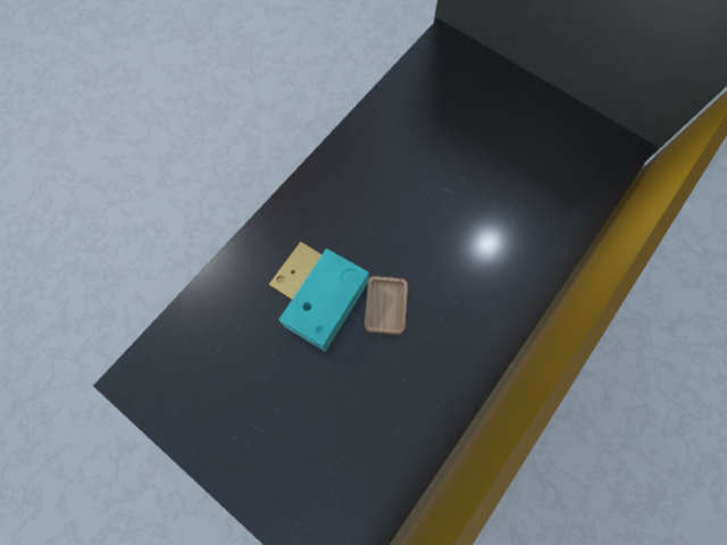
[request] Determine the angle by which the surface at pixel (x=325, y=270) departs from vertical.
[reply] 90 degrees
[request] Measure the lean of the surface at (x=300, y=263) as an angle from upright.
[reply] 89 degrees
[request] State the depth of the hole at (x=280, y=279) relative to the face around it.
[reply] 1.1cm
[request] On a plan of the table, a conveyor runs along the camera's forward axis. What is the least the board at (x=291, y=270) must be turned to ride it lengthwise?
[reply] 33 degrees
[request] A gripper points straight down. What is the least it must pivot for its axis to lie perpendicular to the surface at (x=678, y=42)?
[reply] 90 degrees
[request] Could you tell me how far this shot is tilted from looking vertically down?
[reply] 18 degrees
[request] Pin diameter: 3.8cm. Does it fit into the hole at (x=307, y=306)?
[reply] no
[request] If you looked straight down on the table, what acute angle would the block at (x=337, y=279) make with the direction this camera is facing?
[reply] 30 degrees
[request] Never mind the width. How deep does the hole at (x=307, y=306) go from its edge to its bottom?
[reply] 2.6cm
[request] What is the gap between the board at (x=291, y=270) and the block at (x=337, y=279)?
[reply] 1.1cm
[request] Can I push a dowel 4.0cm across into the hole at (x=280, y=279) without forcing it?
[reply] no
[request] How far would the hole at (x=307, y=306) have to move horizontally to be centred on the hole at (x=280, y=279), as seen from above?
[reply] 10.2cm
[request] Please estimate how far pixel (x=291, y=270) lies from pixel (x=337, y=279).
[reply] 13.0cm
